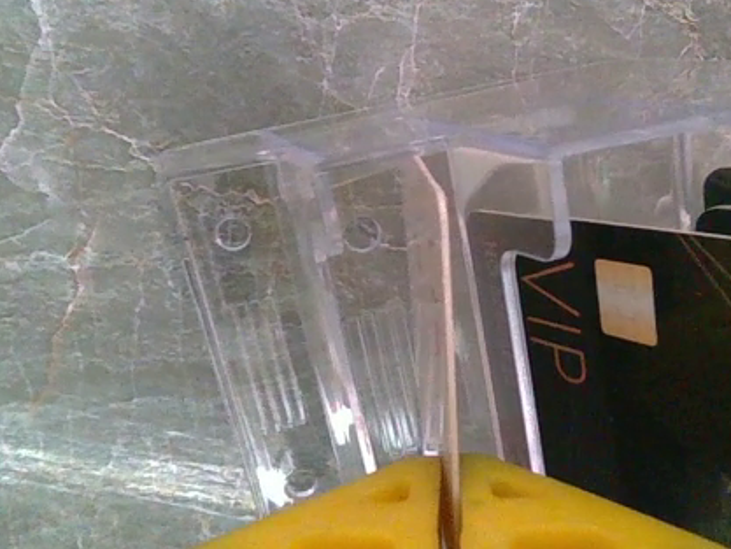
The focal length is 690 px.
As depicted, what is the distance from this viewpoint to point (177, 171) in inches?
5.61

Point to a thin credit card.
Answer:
[449, 339]

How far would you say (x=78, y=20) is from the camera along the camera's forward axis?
0.132 meters

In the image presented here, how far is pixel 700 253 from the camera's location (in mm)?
74

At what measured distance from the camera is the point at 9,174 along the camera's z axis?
0.139m

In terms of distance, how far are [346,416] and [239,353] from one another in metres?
0.029

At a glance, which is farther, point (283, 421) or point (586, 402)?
point (283, 421)

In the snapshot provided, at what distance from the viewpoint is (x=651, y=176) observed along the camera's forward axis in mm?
152

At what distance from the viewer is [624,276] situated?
0.083 m

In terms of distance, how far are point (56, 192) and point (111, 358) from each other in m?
0.037

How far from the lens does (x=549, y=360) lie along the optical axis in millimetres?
99

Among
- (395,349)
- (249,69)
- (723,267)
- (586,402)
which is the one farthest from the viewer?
(395,349)

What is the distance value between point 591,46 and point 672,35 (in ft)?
0.066

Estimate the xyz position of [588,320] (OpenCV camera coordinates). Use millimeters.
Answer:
(30, 6, 90)

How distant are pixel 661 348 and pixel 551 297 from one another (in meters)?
0.018

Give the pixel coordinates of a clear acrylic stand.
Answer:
(258, 339)

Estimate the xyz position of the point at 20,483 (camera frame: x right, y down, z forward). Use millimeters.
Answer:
(-74, 44, 160)

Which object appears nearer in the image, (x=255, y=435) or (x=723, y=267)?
(x=723, y=267)

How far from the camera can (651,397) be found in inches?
3.36
